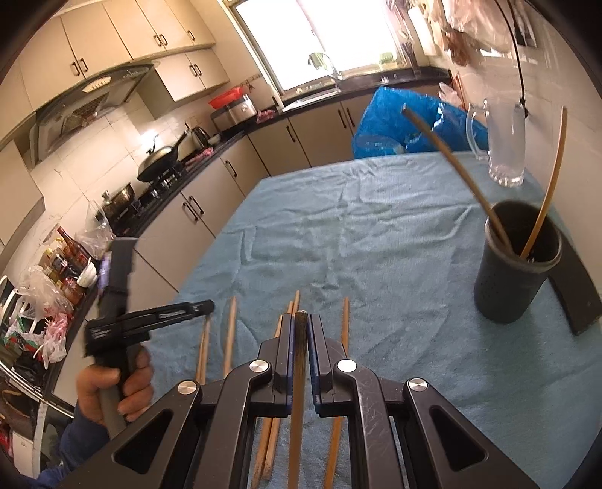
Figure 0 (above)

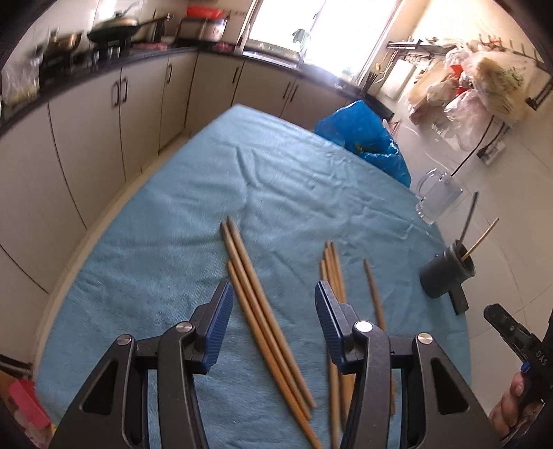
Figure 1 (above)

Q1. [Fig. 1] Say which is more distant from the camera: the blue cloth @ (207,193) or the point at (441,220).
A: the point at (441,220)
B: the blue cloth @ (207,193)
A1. A: the point at (441,220)

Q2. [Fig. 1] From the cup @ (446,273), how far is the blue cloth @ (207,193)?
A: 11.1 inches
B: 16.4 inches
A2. B: 16.4 inches

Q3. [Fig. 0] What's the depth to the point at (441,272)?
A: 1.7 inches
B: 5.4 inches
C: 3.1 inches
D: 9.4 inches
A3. D: 9.4 inches

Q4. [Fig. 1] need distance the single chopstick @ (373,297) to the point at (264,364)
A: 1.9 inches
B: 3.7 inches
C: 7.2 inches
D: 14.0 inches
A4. C: 7.2 inches

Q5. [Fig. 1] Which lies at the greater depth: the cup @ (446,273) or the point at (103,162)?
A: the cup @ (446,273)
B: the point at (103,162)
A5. B: the point at (103,162)

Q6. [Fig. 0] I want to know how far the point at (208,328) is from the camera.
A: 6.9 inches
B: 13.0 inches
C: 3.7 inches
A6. B: 13.0 inches

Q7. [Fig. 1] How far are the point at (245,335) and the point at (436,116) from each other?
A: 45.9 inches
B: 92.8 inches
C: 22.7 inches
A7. A: 45.9 inches

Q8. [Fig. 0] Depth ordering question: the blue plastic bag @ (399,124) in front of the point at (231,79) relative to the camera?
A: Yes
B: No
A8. A: Yes

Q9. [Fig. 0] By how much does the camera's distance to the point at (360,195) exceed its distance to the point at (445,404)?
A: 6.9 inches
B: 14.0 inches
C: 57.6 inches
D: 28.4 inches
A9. B: 14.0 inches

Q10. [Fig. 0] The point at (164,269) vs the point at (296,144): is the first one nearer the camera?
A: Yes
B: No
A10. A: Yes

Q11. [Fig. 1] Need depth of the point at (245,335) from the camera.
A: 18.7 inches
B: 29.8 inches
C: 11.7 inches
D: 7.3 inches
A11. D: 7.3 inches

